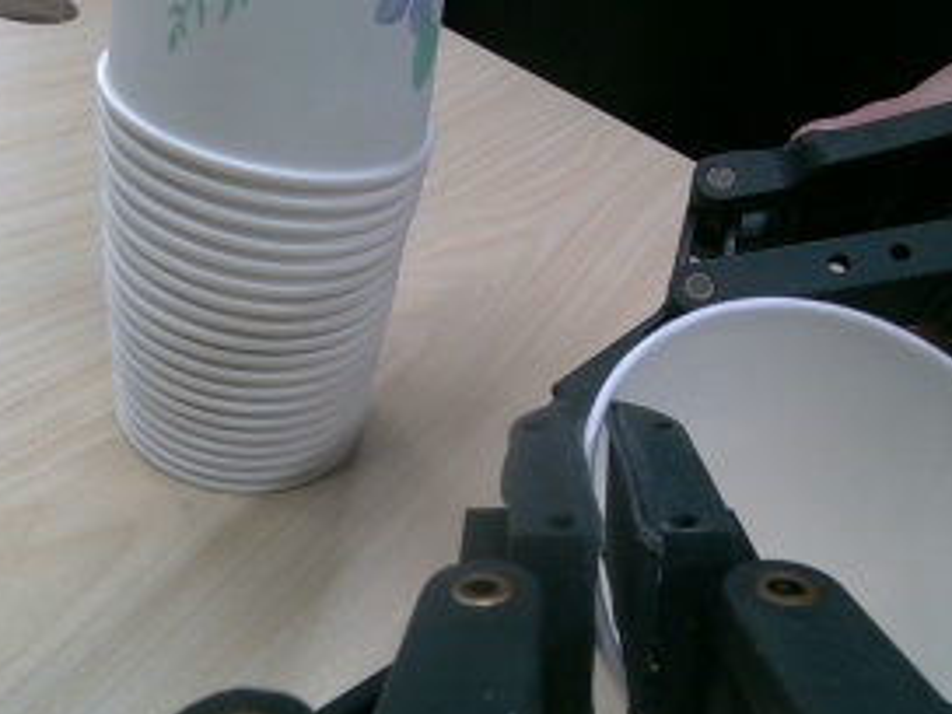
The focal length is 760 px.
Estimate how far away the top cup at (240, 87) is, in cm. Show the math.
Real size ≈ 6.2 cm
Edges: (113, 87), (432, 87)
Size in the image = 432 − 113 = 319 px
Depth = focal length × real size ÷ size in the image = 760 × 6.2 ÷ 319 = 14.8 cm
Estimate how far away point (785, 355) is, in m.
0.11
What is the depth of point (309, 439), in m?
0.21
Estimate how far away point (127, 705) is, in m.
0.17
